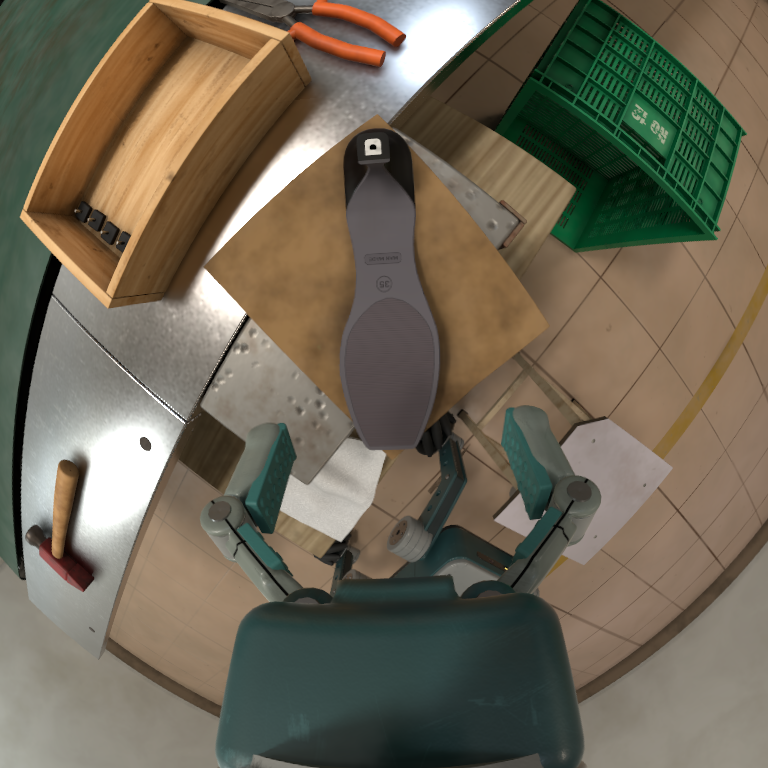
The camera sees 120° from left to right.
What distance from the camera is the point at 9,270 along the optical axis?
24.3 centimetres

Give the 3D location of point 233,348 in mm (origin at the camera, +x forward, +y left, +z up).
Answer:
(250, 109, 26)

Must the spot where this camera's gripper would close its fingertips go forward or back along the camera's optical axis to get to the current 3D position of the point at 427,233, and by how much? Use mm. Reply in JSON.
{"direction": "forward", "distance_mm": 102}

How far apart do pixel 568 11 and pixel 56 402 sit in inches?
64.15

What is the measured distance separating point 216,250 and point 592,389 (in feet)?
3.586

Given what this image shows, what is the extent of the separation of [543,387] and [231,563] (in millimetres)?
1294

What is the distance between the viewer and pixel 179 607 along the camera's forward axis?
138.8 cm

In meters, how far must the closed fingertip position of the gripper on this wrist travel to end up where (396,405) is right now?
0.116

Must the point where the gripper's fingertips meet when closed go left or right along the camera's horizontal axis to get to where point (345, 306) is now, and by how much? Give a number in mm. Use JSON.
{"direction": "left", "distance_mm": 29}

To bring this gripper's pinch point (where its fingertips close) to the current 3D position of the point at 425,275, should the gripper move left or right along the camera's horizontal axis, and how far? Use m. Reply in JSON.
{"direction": "right", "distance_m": 0.023}

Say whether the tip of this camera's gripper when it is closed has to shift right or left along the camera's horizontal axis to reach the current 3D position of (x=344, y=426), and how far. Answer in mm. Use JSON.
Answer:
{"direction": "left", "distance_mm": 32}

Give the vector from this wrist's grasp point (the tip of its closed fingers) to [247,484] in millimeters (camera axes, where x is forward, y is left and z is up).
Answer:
(-25, 42, -12)

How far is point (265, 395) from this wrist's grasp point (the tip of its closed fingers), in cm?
16.7

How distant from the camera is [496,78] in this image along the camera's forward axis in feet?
2.526

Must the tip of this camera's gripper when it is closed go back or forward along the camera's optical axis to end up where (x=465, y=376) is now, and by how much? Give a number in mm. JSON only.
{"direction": "forward", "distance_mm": 126}

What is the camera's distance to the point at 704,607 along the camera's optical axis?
1208 mm

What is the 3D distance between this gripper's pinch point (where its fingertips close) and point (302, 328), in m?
0.146

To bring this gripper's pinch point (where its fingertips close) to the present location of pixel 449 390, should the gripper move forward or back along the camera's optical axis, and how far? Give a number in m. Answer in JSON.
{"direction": "forward", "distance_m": 0.130}

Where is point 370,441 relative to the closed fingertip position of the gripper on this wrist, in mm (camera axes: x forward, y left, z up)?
(134, 13, -24)

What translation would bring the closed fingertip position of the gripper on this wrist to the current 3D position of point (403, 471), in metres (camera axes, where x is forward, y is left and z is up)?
(0.986, -0.056, -0.252)
